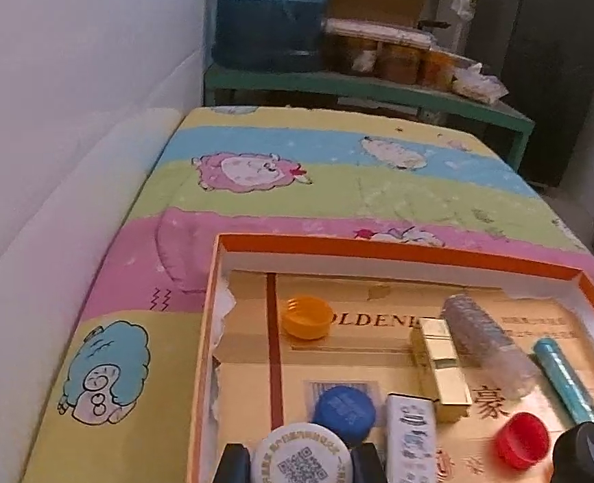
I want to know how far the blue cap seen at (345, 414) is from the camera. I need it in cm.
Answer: 18.3 cm
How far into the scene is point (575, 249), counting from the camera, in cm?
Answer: 41.4 cm
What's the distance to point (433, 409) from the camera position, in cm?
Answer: 19.5 cm
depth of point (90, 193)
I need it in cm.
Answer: 28.9 cm
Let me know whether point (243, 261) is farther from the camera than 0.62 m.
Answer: no
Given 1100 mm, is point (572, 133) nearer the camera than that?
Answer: no
